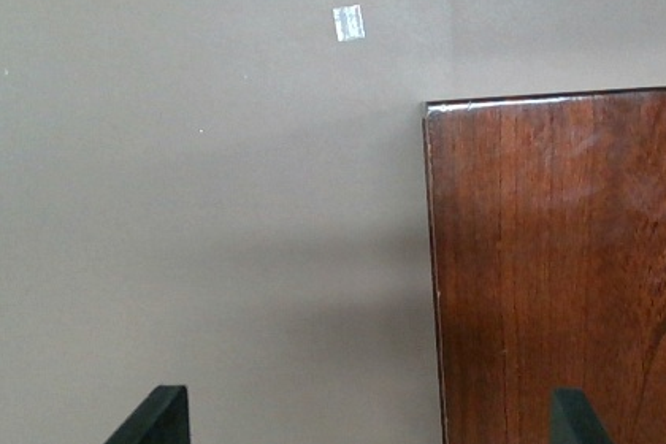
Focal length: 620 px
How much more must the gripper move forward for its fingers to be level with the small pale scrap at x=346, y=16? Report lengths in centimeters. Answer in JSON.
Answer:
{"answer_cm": 40.2}
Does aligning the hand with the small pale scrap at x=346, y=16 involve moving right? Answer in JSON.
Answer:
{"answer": false}
